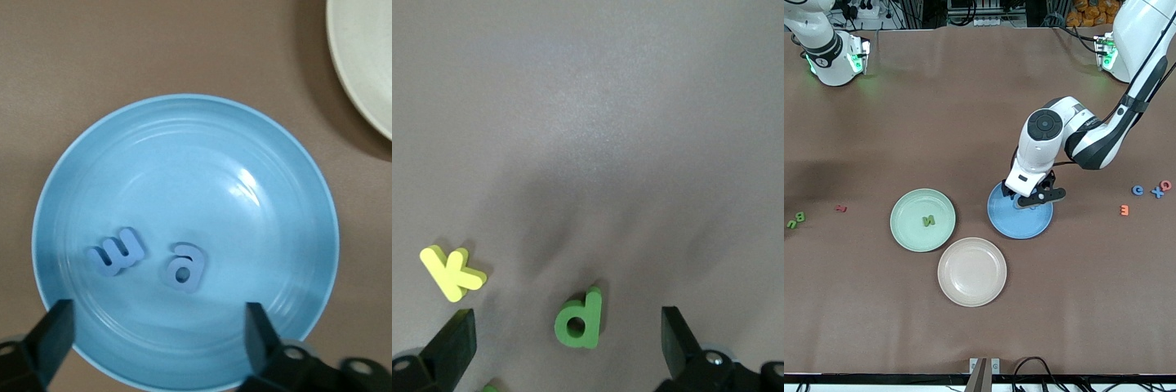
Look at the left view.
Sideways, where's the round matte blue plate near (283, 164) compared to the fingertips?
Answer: right: 78 millimetres
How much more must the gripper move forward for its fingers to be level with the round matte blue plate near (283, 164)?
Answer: roughly 49 millimetres
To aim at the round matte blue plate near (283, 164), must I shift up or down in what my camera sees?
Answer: up
